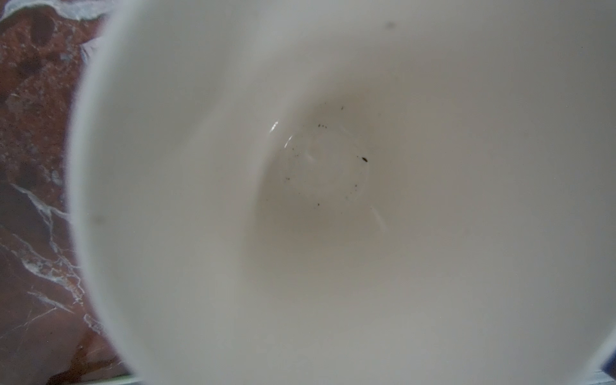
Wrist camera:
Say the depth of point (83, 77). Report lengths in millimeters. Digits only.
127
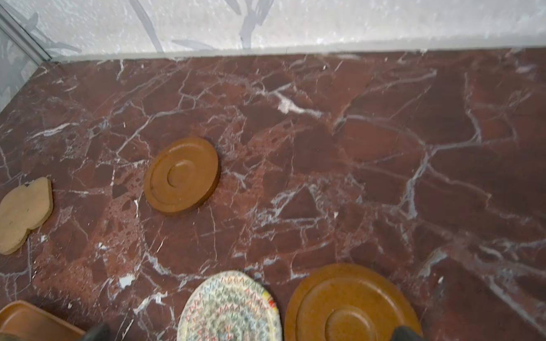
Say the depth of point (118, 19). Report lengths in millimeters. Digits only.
545
